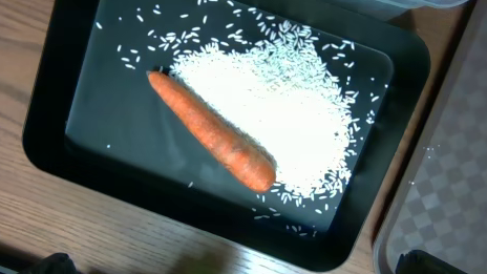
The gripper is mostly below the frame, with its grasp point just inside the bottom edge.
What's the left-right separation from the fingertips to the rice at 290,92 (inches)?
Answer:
1.8 inches right
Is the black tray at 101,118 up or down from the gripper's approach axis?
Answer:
down
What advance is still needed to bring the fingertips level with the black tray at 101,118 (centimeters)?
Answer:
~20.9 centimeters
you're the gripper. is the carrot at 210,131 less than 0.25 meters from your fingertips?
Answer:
yes
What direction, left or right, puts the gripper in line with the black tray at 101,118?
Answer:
left
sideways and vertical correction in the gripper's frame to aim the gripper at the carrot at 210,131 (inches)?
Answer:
0.7 inches left, 1.3 inches down
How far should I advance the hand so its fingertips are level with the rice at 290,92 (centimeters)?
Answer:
~20.0 centimeters
